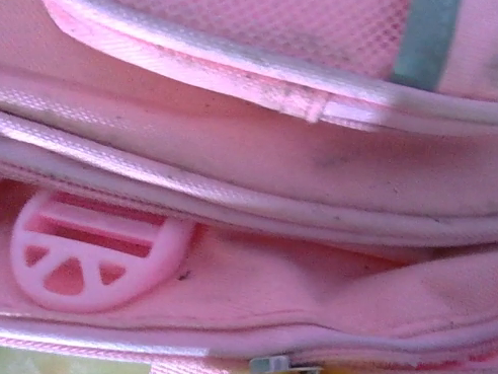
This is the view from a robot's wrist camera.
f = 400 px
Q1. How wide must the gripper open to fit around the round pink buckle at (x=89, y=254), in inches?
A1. 0.8 inches

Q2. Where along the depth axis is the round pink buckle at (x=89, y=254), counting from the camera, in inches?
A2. 3.1 inches, roughly.

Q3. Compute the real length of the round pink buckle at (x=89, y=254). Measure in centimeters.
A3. Around 3.2 centimeters, longest side.

